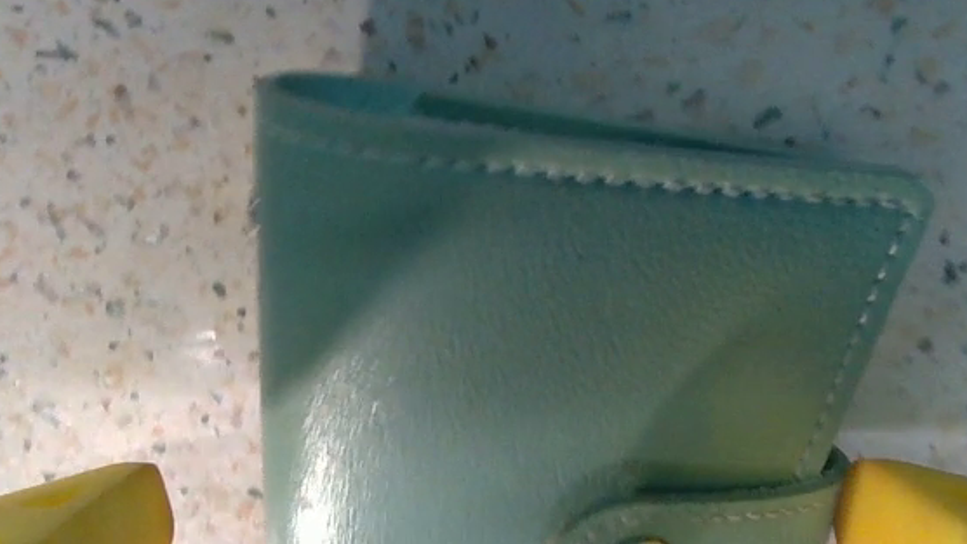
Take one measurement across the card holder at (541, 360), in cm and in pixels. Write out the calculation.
Actual size ≈ 6.7 cm
Edge pixels: (261, 364), (866, 364)
Size in the image = 866 - 261 = 605 px
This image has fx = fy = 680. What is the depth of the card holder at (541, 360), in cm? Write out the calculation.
Depth = focal length × actual size / size in the image = 680 × 6.7 / 605 = 7.5 cm
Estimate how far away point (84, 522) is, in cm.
7.6
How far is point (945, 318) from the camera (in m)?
0.094
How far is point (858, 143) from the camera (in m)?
0.085
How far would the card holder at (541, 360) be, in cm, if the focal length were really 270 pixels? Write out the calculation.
Depth = focal length × actual size / size in the image = 270 × 6.7 / 605 = 3.0 cm
